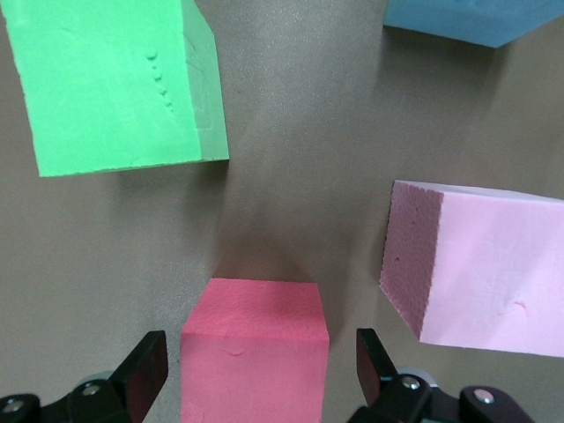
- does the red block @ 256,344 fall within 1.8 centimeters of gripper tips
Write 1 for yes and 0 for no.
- 0
